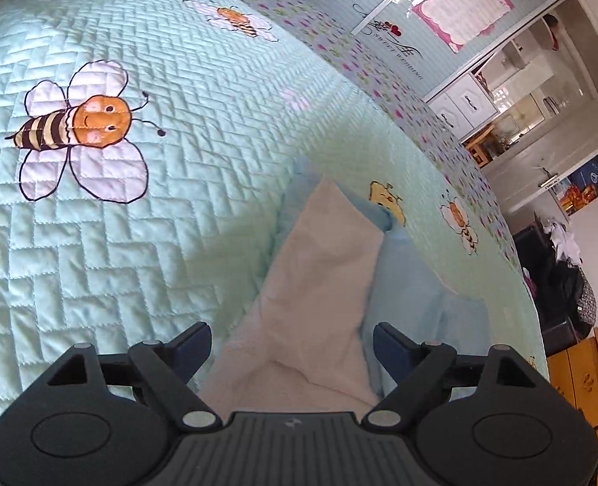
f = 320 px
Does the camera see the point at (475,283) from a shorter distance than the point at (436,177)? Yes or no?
yes
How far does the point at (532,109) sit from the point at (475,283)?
590.3 cm
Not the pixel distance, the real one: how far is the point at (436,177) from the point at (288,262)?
53.0 cm
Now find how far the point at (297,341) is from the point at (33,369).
15.6 cm
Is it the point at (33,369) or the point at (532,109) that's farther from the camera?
the point at (532,109)
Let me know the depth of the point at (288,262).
22.2 cm
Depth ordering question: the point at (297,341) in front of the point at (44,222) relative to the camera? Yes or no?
no
